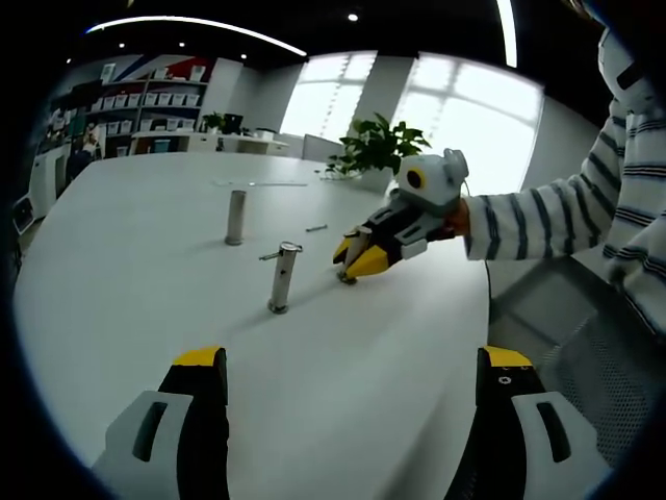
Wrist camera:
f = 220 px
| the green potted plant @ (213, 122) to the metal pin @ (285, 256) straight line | 3.370 metres |
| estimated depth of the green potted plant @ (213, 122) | 2.268 metres |
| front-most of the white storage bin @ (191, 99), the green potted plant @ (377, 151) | the green potted plant |
